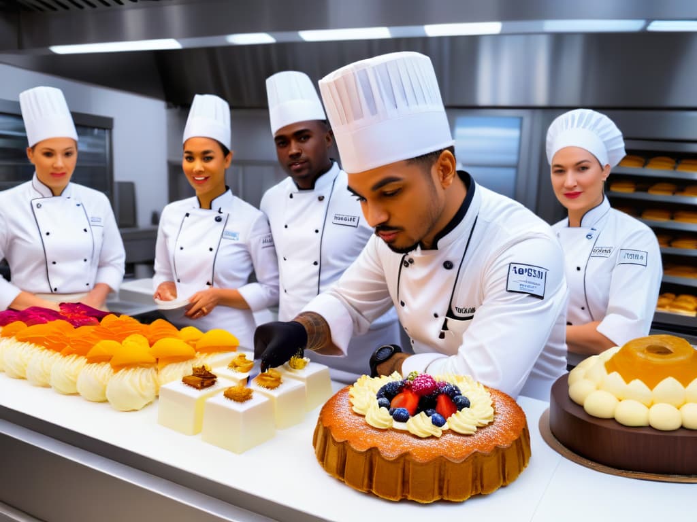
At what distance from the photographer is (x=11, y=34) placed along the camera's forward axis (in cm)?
271

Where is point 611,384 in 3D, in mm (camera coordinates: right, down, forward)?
(537, 252, 1127)

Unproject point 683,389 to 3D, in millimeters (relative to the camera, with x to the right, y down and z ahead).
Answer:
(658, 252, 1085)

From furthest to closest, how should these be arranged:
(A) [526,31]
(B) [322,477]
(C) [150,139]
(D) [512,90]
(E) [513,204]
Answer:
(C) [150,139] > (D) [512,90] > (A) [526,31] > (E) [513,204] > (B) [322,477]

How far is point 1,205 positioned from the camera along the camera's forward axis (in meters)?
2.55

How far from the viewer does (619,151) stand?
8.13 ft

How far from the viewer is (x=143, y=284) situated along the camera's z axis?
3617 millimetres

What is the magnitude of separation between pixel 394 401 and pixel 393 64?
80 cm

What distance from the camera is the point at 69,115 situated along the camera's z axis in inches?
105

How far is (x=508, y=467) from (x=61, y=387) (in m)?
1.11

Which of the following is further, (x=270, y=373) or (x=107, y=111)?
(x=107, y=111)

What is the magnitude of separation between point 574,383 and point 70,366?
4.02 feet

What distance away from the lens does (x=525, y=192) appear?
12.0 feet

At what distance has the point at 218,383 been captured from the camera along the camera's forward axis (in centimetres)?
130

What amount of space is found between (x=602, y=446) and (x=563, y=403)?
0.13 meters

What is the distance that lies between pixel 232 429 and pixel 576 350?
5.23 feet

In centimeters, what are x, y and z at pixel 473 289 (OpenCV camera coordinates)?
(35, 8, 155)

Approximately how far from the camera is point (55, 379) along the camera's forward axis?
1.42 meters

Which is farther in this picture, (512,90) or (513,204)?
(512,90)

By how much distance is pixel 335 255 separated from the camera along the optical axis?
2.49 m

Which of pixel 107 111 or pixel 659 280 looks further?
pixel 107 111

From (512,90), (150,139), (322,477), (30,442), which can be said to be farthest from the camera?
(150,139)

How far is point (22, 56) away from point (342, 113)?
8.89 ft
